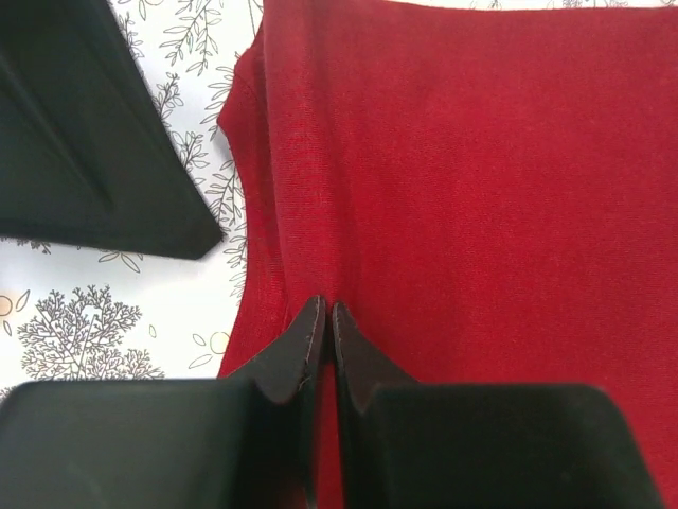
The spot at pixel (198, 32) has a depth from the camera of 0.175 m.
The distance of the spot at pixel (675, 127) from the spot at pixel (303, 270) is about 0.156 m.
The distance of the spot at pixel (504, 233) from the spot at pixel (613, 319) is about 0.053 m.
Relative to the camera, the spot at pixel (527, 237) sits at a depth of 0.160 m.
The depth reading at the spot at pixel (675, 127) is 0.161 m.
